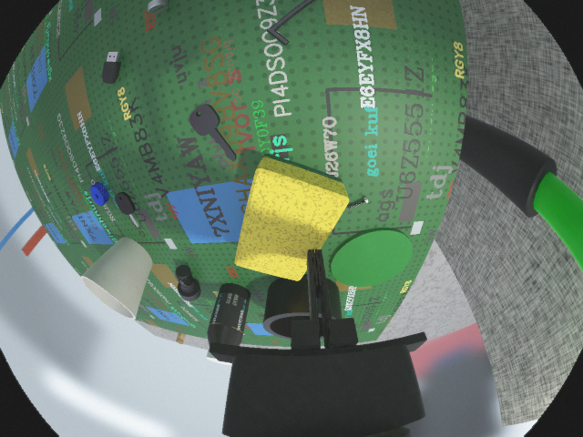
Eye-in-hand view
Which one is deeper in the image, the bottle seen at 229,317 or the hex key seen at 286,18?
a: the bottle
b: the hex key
a

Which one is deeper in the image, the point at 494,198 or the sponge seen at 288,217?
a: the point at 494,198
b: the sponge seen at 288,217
a

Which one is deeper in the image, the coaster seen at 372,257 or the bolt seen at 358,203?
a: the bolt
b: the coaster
b

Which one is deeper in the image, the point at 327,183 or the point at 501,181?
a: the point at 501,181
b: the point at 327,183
a

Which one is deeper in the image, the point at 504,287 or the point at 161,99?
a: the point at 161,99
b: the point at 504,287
b

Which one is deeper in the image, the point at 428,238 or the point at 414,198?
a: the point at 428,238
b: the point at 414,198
a

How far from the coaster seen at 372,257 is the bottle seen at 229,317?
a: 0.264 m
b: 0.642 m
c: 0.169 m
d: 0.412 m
c

